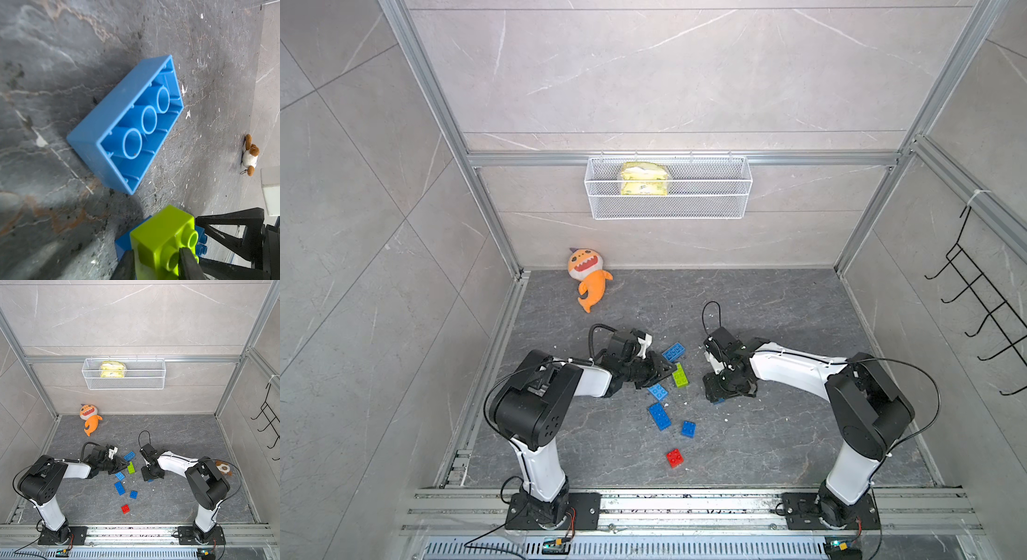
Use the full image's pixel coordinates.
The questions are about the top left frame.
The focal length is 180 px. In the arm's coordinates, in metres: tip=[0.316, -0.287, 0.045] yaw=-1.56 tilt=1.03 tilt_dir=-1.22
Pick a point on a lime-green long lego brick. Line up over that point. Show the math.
Lime-green long lego brick: at (161, 241)
Where the gripper would land: (156, 261)
Error right in the picture ≈ -0.003 m
Error up in the picture ≈ 0.014 m
Picture right, in the arm's axes = (cos(yaw), sin(yaw)) = (cos(-1.56), sin(-1.56)) = (0.011, -1.000)
Picture up, in the arm's axes = (-sin(yaw), cos(yaw)) = (1.000, 0.011)
Move = error right × picture right + error up × picture up = -0.003 × (0.011, -1.000) + 0.014 × (1.000, 0.011) = (0.014, 0.003) m
New position = tip + move = (0.316, -0.287) + (0.014, 0.003) = (0.330, -0.284) m
Distance to move = √(0.014² + 0.003²) = 0.014 m
Already lined up (within 0.02 m)? 0.014 < 0.02, so yes
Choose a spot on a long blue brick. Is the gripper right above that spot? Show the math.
Long blue brick: at (124, 125)
Where the gripper would land: (156, 261)
Error right in the picture ≈ -0.008 m
Error up in the picture ≈ 0.065 m
Picture right, in the arm's axes = (cos(yaw), sin(yaw)) = (cos(-1.56), sin(-1.56)) = (0.011, -1.000)
Picture up, in the arm's axes = (-sin(yaw), cos(yaw)) = (1.000, 0.011)
Move = error right × picture right + error up × picture up = -0.008 × (0.011, -1.000) + 0.065 × (1.000, 0.011) = (0.065, 0.009) m
New position = tip + move = (0.316, -0.287) + (0.065, 0.009) = (0.381, -0.278) m
Distance to move = √(0.065² + 0.009²) = 0.066 m
Lined up (within 0.02 m)? 0.066 ≥ 0.02, so no
